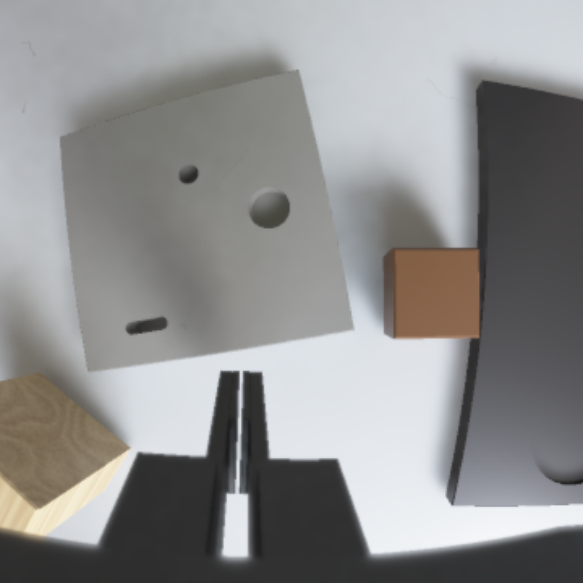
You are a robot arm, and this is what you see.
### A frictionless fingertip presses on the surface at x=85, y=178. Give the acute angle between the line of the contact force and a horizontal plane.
~90°

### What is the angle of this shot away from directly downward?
~5°

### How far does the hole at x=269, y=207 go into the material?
~0.7 cm

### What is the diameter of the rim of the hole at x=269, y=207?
~1.4 cm

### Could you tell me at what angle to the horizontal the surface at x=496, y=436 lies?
~0°

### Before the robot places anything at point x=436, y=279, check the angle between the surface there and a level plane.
~0°

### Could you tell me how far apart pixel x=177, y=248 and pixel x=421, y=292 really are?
~8.2 cm

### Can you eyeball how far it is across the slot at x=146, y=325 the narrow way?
~0.5 cm

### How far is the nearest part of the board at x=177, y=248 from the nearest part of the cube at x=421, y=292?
~1.1 cm

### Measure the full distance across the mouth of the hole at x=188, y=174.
~0.7 cm

